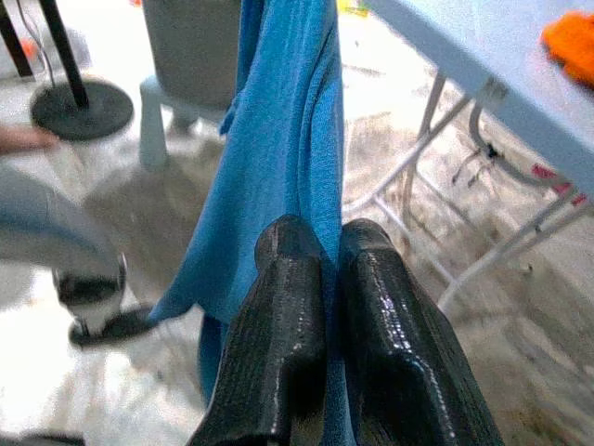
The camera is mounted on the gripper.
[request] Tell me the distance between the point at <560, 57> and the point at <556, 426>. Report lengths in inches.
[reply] Close to 35.5 in.
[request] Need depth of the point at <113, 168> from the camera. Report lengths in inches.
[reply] 44.0 in.
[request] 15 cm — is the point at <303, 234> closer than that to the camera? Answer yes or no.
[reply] Yes.
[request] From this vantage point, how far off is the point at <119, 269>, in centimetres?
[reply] Somewhere near 58.3 cm.
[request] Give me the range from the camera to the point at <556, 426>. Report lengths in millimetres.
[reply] 946 mm.
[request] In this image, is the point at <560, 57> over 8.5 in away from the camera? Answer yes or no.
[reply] Yes.
